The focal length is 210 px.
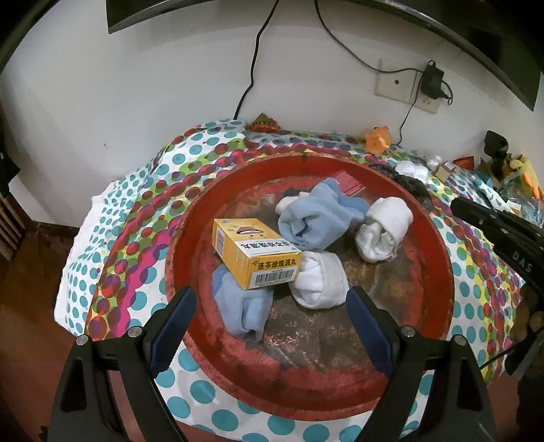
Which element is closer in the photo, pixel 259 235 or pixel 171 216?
pixel 259 235

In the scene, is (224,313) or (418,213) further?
(418,213)

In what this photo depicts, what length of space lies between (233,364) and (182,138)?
403mm

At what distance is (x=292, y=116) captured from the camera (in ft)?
1.33

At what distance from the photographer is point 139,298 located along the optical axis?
19.8 centimetres

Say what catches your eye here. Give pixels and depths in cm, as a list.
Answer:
- red tray (439, 299): 17.5 cm
- yellow box (255, 252): 15.7 cm
- white sock roll (321, 281): 17.4 cm
- flat red packet (350, 182): 24.9 cm
- blue sock (243, 309): 15.3 cm

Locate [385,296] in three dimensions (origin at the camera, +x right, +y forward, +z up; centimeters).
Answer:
(12.9, 20.3, -7.4)

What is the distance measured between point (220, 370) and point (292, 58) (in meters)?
0.48

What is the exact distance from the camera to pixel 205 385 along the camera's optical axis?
0.486 feet

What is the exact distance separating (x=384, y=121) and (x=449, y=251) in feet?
1.02

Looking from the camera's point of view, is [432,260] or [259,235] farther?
[432,260]

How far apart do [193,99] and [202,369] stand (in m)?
0.49

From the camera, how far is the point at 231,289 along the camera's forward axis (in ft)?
0.54

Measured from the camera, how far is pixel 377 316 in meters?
0.08

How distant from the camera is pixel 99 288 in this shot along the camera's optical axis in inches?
7.80

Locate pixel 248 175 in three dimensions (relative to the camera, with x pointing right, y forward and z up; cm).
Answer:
(-3.2, 28.8, 7.8)

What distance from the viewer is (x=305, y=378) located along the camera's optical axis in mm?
155

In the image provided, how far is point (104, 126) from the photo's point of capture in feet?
1.35
